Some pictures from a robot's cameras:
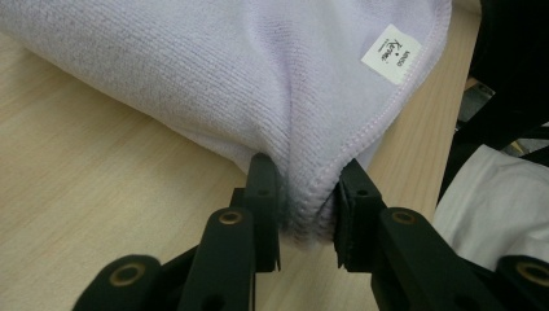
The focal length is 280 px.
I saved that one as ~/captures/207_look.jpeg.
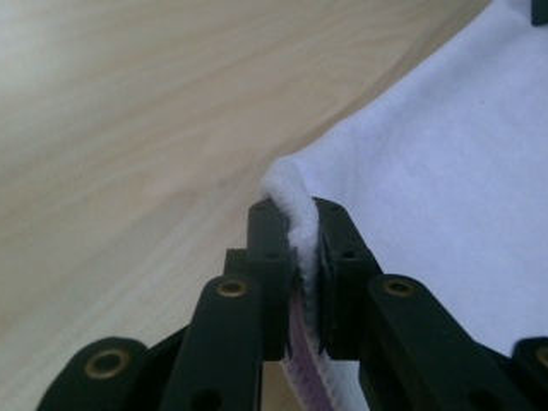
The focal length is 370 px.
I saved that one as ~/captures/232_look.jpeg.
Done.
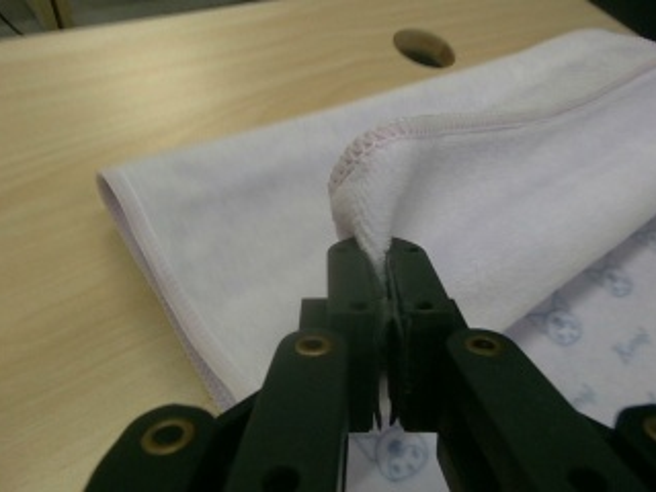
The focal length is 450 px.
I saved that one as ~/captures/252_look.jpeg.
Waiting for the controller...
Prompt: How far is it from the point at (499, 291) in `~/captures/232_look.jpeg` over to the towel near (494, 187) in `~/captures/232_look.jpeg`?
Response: I get 6.2 centimeters.

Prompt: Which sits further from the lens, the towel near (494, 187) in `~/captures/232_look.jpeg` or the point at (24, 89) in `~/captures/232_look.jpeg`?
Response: The towel near (494, 187) in `~/captures/232_look.jpeg`, it's more distant.

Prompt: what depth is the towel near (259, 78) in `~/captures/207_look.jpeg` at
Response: 10.0 centimeters or so.

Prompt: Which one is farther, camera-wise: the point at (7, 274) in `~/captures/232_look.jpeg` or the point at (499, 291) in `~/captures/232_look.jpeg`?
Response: The point at (499, 291) in `~/captures/232_look.jpeg` is farther.

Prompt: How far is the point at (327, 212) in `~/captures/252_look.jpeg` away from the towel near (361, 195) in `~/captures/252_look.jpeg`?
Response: Close to 9.7 centimeters.

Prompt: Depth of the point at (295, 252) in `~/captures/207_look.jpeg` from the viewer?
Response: I'd say 13.2 centimeters.

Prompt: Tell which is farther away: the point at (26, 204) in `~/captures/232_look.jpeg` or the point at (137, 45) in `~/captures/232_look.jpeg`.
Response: The point at (137, 45) in `~/captures/232_look.jpeg`, I'd say.

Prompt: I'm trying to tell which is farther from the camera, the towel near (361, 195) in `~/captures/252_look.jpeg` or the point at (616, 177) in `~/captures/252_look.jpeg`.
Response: the point at (616, 177) in `~/captures/252_look.jpeg`

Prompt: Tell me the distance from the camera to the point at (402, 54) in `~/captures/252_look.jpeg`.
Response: Estimated at 32.6 centimeters.

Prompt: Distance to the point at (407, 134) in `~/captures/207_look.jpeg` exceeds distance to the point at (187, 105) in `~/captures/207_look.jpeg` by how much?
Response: Close to 8.1 centimeters.

